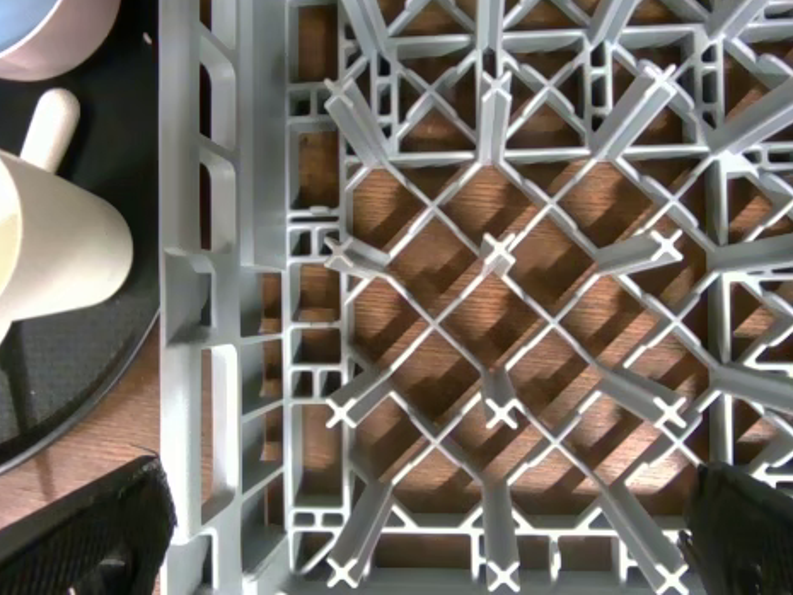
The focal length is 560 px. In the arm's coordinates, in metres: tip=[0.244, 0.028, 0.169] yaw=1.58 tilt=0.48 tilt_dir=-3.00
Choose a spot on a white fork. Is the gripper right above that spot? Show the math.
White fork: pixel (53, 123)
Going straight down, the gripper lands at: (457, 374)
Offset right in the picture: about -0.210 m
Offset up in the picture: about 0.126 m
Picture right, in the arm's axes = (cos(yaw), sin(yaw)) = (cos(1.58), sin(1.58)) = (-0.009, 1.000)
Picture up, in the arm's axes = (-sin(yaw), cos(yaw)) = (-1.000, -0.009)
Move = offset right * picture right + offset up * picture up = -0.210 * (-0.009, 1.000) + 0.126 * (-1.000, -0.009) = (-0.124, -0.211) m
Target = tip + move = (0.244, 0.028) + (-0.124, -0.211) = (0.120, -0.183) m
Distance to move = sqrt((-0.124)^2 + (-0.211)^2) = 0.245 m
Lined up (within 0.02 m)? 0.245 >= 0.02, so no
